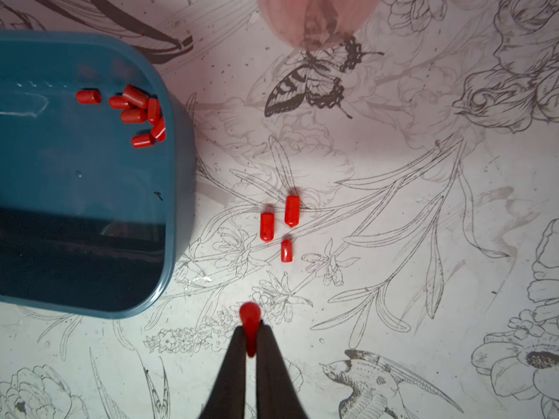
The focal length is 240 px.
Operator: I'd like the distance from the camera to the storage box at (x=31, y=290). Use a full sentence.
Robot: Along the camera's viewing axis, the storage box at (x=31, y=290) is 0.152 meters out.
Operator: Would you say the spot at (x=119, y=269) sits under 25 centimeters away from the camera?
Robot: Yes
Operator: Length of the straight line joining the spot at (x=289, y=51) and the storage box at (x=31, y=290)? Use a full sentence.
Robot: In the real scene, the spot at (x=289, y=51) and the storage box at (x=31, y=290) are separated by 0.253 meters, point to point.
